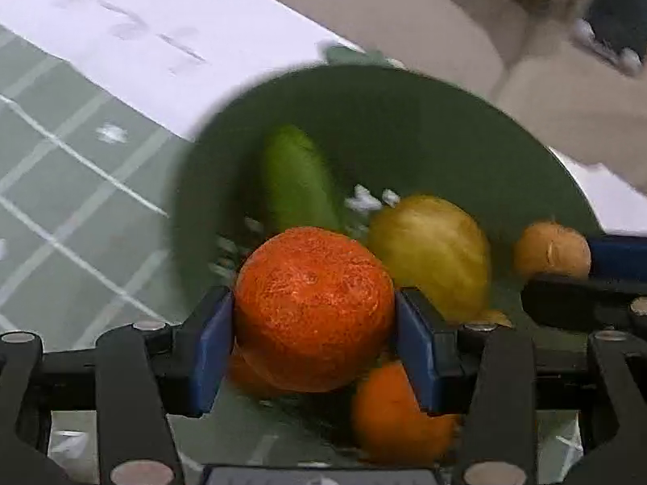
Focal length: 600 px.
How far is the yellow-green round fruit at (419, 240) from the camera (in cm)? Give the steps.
Real span ≈ 6.0 cm
Edges: (379, 212), (488, 289)
Span in pixels = sqrt((488 - 379)^2 + (289 - 212)^2) = 133 px
Distance from the camera = focal length * real span / span in pixels = 600 * 6.0 / 133 = 27.1 cm
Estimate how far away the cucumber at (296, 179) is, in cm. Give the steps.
Real span ≈ 3.1 cm
Edges: (262, 181), (332, 177)
Span in pixels = sqrt((332 - 262)^2 + (181 - 177)^2) = 70 px
Distance from the camera = focal length * real span / span in pixels = 600 * 3.1 / 70 = 26.6 cm
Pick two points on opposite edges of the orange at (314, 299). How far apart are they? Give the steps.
Real span ≈ 4.1 cm
Edges: (314, 228), (314, 391)
Span in pixels = 391 - 228 = 163 px
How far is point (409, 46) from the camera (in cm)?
45.4
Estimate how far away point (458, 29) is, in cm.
48.6
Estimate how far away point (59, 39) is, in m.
0.363
